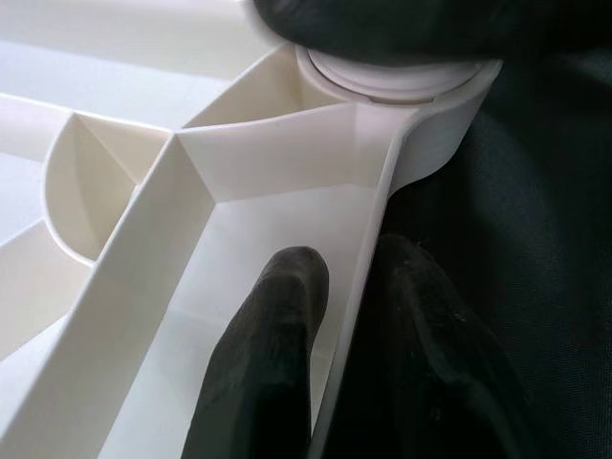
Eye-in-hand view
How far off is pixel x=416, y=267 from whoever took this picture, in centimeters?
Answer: Approximately 7.6 centimeters
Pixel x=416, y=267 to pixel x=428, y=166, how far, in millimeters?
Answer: Approximately 59 millimeters
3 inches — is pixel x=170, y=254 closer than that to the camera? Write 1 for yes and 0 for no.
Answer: 0
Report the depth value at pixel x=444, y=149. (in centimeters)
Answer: Approximately 11.9 centimeters
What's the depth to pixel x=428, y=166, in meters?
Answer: Approximately 0.125 meters
